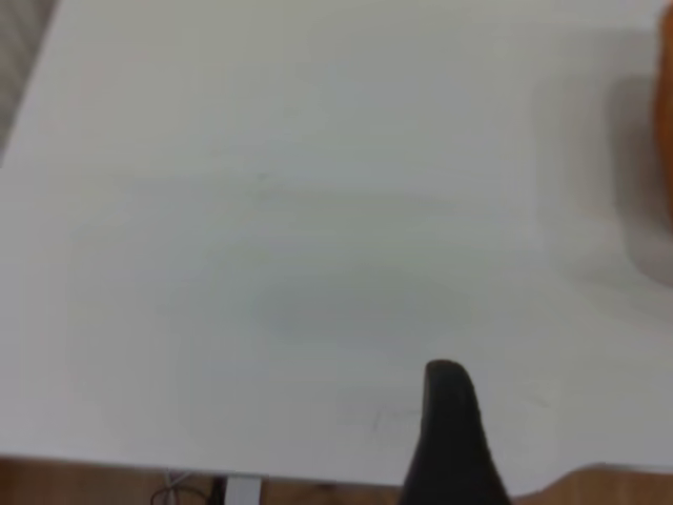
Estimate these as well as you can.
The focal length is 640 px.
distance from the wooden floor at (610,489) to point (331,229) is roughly 27.9 inches
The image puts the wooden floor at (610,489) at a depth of 37.3 inches.
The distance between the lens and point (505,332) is 17.6 inches.
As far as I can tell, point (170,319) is 17.5 inches from the camera.
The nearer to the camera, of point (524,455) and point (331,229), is point (524,455).
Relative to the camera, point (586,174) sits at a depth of 20.2 inches.
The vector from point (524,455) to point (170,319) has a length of 9.8 inches.
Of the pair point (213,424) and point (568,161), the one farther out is point (568,161).
